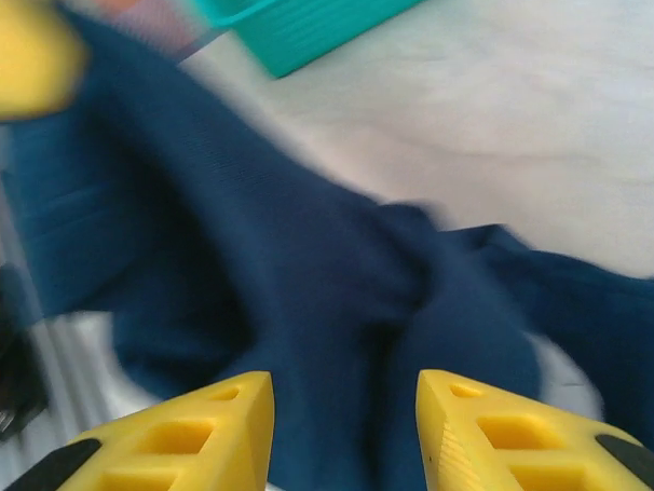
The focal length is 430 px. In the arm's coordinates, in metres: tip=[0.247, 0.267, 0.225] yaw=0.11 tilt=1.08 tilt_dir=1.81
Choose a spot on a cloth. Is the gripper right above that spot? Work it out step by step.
Cloth: pixel (163, 216)
Where the gripper would land: (423, 476)
Gap right in the image ≈ -0.045 m
Gap up in the image ≈ 0.044 m
Image right, in the arm's axes = (cos(yaw), sin(yaw)) = (cos(0.11), sin(0.11)) = (0.994, 0.110)
Image up, in the arm's axes = (-sin(yaw), cos(yaw)) = (-0.110, 0.994)
Move = gap right · image right + gap up · image up = -0.045 · (0.994, 0.110) + 0.044 · (-0.110, 0.994) = (-0.050, 0.039) m
Goal = tip + move = (0.247, 0.267) + (-0.050, 0.039) = (0.197, 0.306) m
Length of the move = √((-0.050)² + 0.039²) = 0.063 m
Lined up (within 0.02 m)? 0.063 ≥ 0.02, so no
